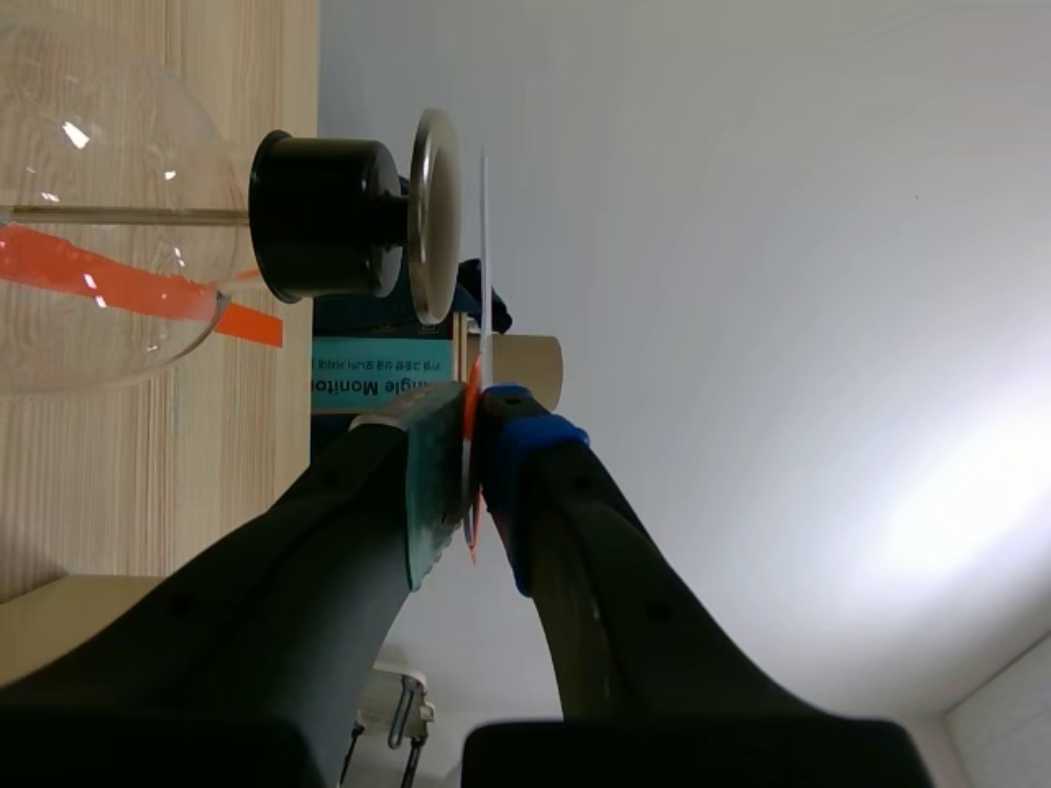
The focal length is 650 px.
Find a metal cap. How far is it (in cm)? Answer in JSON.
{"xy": [431, 215], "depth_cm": 13.3}
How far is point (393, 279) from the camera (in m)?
0.157
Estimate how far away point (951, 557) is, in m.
1.597
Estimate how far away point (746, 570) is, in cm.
169.3
